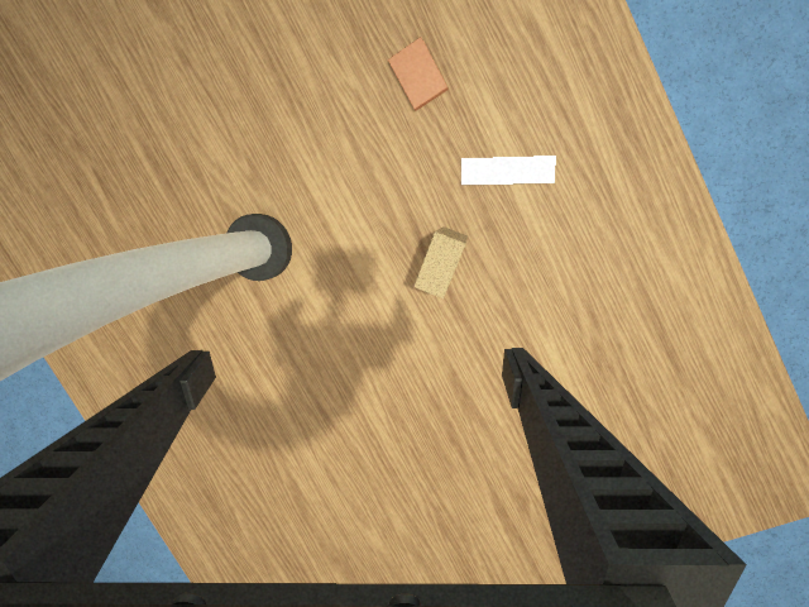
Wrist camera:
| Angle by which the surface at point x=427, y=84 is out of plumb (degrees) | 90 |
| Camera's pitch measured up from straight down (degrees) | 15 |
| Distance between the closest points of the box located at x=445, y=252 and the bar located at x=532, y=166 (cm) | 5.5 |
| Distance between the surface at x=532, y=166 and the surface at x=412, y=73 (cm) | 17.9 |
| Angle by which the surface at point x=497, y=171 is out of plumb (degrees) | 90 |
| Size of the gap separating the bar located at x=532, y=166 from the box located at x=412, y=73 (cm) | 7.8 |
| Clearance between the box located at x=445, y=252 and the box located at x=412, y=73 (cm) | 14.4 |
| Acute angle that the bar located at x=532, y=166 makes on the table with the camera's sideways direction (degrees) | 1 |
